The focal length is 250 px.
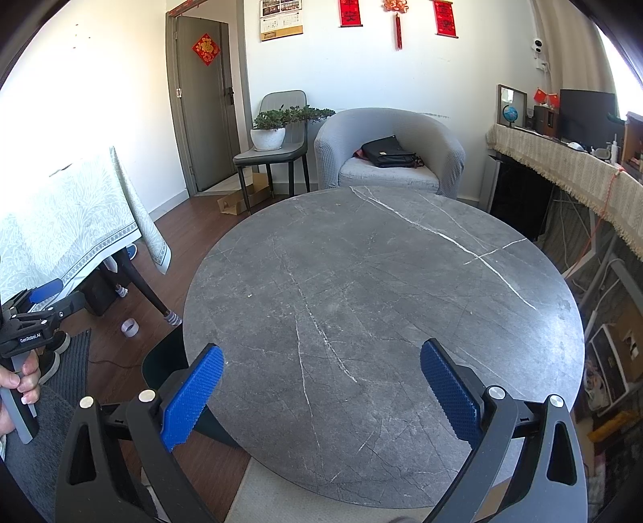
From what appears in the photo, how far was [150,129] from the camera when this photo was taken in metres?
1.494

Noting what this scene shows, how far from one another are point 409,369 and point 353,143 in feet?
4.687

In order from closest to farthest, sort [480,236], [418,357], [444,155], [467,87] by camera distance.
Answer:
1. [418,357]
2. [480,236]
3. [444,155]
4. [467,87]

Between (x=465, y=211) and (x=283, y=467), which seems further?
(x=465, y=211)

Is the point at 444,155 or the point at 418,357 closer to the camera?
the point at 418,357

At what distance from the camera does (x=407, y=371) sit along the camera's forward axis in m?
0.160

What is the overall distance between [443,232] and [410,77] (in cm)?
150.1

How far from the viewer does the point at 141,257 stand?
4.376ft

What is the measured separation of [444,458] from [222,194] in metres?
2.354

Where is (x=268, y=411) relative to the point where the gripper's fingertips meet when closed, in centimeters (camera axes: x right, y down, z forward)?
(-3.6, 5.6, 1.4)

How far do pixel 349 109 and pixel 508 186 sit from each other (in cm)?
114.5

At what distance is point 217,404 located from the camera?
144mm

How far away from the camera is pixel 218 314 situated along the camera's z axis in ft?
0.708

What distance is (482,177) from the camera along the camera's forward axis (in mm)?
1388

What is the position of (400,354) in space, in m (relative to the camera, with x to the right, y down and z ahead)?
(0.060, 0.063, 0.173)

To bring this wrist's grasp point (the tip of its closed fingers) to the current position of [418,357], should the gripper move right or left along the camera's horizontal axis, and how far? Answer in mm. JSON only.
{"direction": "right", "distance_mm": 73}

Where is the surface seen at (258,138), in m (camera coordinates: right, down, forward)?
(-0.380, -0.809, 1.313)

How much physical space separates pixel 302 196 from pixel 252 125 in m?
1.622

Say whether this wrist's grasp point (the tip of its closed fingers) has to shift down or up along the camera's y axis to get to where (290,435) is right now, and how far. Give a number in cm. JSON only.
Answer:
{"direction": "down", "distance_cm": 6.6}

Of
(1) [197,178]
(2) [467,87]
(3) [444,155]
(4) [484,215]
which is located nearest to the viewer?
(4) [484,215]

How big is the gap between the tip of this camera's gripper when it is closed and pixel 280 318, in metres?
0.088

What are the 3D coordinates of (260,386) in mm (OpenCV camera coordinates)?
(-43, 82, 158)

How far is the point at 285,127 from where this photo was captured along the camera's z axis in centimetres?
135.9

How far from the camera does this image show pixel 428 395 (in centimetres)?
14.2

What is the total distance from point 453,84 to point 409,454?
1813 millimetres

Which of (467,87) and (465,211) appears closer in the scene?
(465,211)

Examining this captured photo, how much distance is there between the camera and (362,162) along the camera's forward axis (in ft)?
4.032
